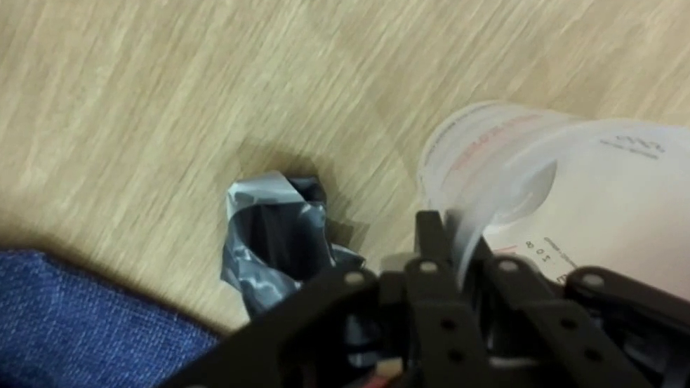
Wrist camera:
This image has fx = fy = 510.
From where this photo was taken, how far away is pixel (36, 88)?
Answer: 23.6 cm
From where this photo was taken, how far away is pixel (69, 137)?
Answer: 24.4 cm
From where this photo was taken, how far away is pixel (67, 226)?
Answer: 25.9 cm
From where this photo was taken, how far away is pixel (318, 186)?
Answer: 24.1 cm
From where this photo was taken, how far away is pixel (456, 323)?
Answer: 9.8 cm
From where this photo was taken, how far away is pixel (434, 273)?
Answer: 12.5 cm
